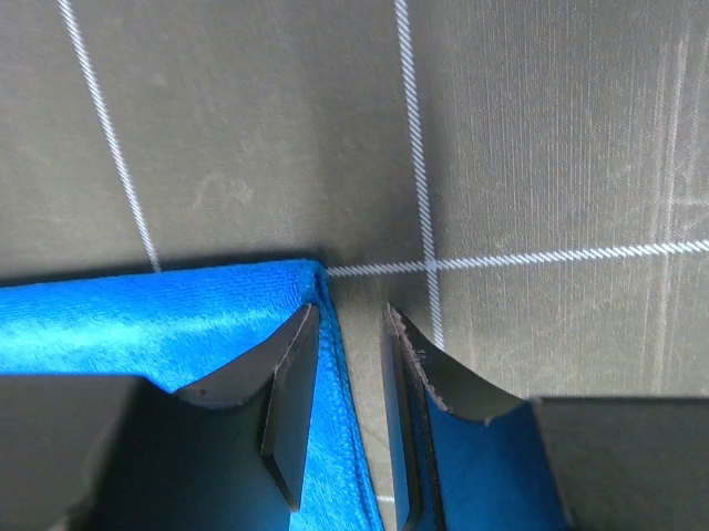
camera range to the blue cloth located at x=171, y=326 (centimeters)	17
lateral correction for the blue cloth located at x=171, y=326	left
